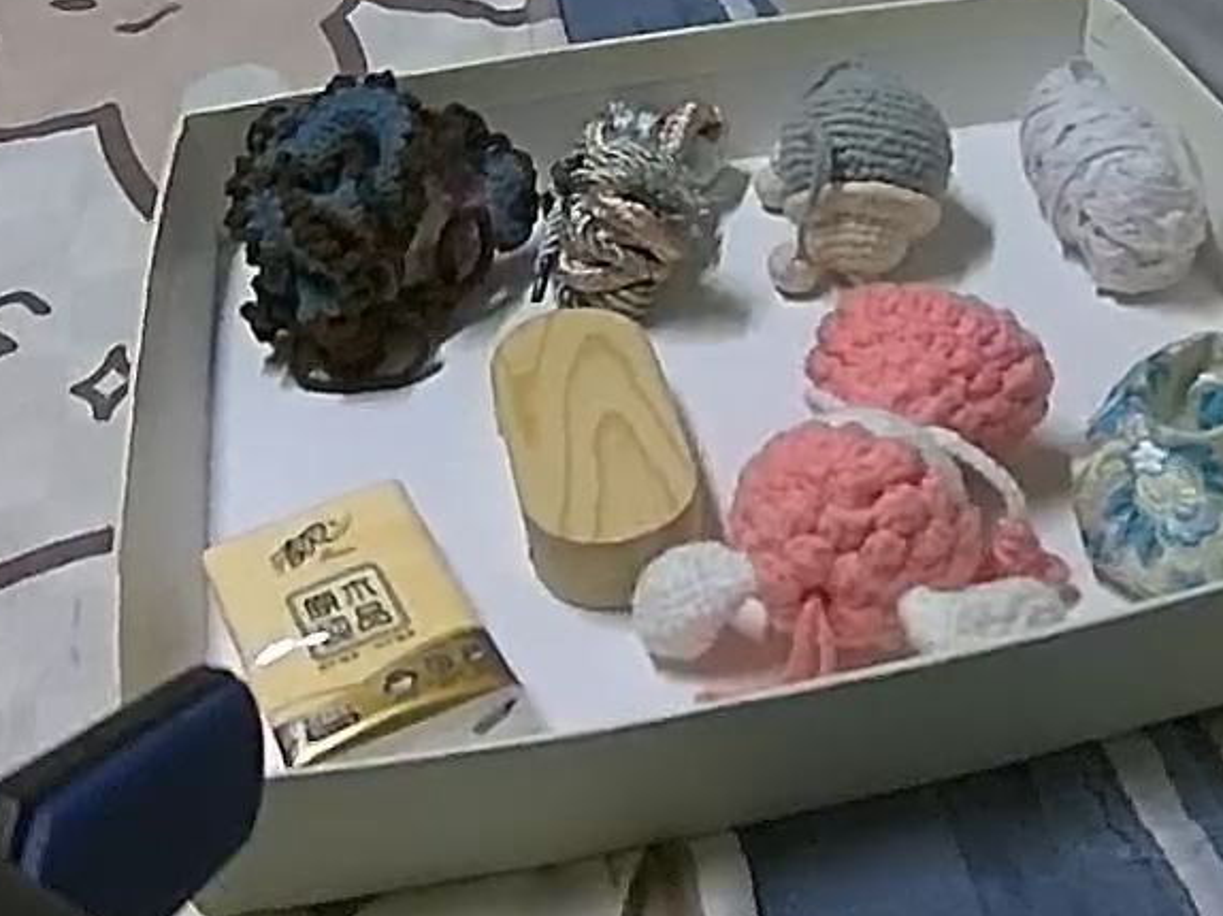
(1) Which half, top or bottom, does the grey crocheted toy occupy after the frame is given a three-quarter turn anticlockwise?
(A) top (B) bottom
Solution: B
(2) Is the horizontal gap from the grey crocheted toy to the right edge bigger than half the image width?
(A) yes (B) no
Solution: B
